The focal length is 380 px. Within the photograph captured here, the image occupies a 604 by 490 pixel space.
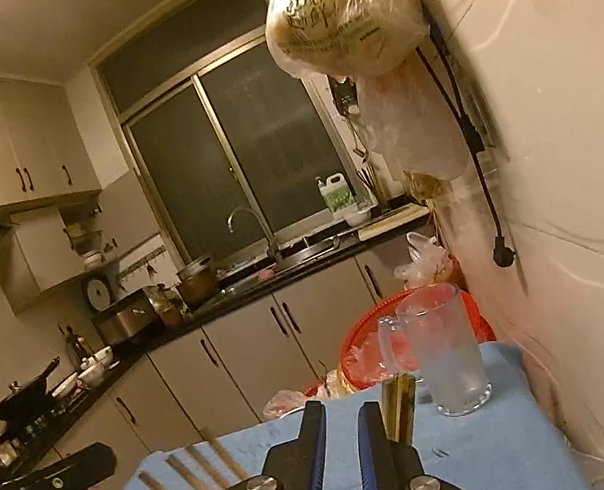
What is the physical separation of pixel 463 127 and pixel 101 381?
1520mm

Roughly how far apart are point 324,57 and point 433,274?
34.24 inches

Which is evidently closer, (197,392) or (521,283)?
(521,283)

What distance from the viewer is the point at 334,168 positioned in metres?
2.066

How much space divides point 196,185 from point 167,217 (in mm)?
265

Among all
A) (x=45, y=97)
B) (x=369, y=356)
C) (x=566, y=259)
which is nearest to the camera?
(x=566, y=259)

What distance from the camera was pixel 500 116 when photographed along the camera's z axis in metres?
0.416

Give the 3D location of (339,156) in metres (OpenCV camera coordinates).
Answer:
(0.199, -0.488, 2.036)

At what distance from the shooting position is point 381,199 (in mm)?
1899

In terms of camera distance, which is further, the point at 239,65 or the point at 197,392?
the point at 239,65

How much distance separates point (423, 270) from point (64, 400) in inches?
59.46

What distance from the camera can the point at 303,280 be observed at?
4.916 ft

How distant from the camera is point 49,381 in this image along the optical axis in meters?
1.498

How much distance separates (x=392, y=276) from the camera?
4.735 feet

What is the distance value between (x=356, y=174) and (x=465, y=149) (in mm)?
1451

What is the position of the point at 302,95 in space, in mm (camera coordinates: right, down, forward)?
(-13, -852, 2032)

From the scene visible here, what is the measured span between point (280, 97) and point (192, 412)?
1.746 meters

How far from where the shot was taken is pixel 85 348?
5.624 ft

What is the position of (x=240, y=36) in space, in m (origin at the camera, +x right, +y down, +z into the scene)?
(-0.379, -1.253, 1.993)

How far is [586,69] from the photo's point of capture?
20.6cm

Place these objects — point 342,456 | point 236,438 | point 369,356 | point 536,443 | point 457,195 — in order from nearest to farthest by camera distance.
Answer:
point 536,443
point 342,456
point 236,438
point 369,356
point 457,195

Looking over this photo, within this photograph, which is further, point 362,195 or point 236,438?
point 362,195

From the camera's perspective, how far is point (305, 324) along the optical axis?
1530 millimetres
